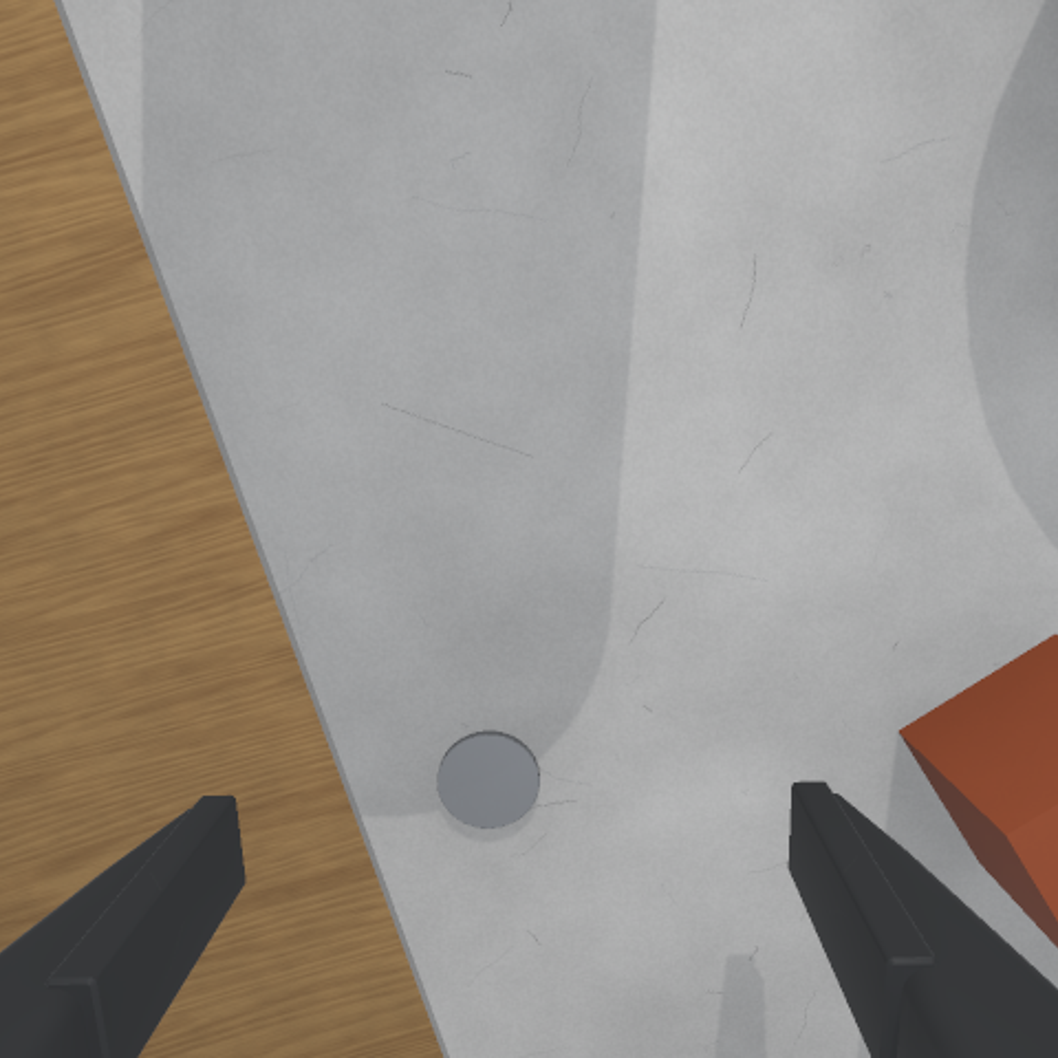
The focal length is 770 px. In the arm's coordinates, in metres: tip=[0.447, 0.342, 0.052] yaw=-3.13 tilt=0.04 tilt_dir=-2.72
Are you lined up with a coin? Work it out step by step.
Coin: at (488, 779)
Spot straight below the gripper: (518, 771)
Offset right in the picture ~ -0.005 m
Offset up in the picture ~ -0.001 m
Picture right, in the arm's axes = (cos(yaw), sin(yaw)) = (cos(-3.13), sin(-3.13)) = (-1.000, -0.012)
Picture up, in the arm's axes = (-sin(yaw), cos(yaw)) = (0.012, -1.000)
Move = offset right * picture right + offset up * picture up = -0.005 * (-1.000, -0.012) + (-0.001) * (0.012, -1.000) = (0.005, 0.001) m
Target = tip + move = (0.447, 0.342) + (0.005, 0.001) = (0.452, 0.343) m
Distance to move = sqrt(0.005**2 + 0.001**2) = 0.005 m
Lined up (within 0.02 m)? 0.005 < 0.02, so yes
